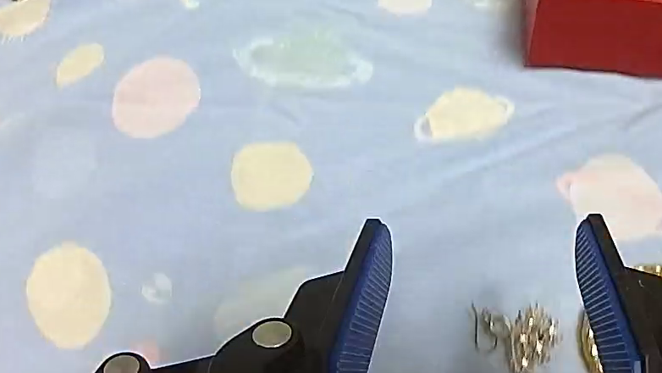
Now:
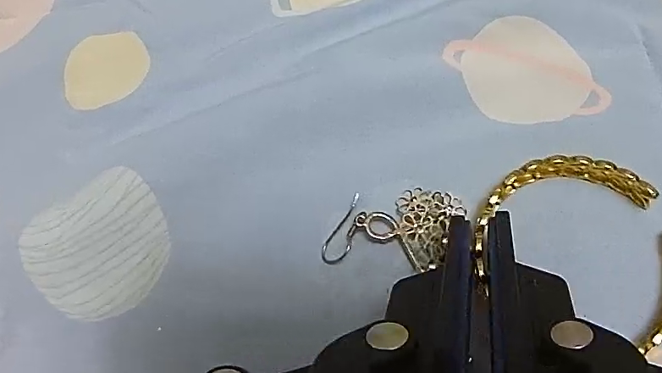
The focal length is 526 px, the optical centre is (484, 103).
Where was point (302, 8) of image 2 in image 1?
[441, 136]
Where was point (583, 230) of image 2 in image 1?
hidden
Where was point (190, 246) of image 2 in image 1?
hidden
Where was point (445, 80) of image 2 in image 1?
[558, 206]
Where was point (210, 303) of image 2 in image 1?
[385, 371]
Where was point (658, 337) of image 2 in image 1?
out of view
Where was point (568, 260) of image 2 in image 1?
hidden
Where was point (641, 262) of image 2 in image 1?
out of view
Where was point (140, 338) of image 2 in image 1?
out of view
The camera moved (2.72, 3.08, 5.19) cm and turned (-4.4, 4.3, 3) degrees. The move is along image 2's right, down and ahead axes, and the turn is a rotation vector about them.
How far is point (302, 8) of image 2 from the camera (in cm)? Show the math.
Match in image 1: (441, 136)
Lens distortion: too large to triangulate
Depth ≈ 17.1 cm
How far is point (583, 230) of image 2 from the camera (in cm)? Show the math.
Match in image 1: hidden, so can't triangulate
Depth ≈ 13.6 cm
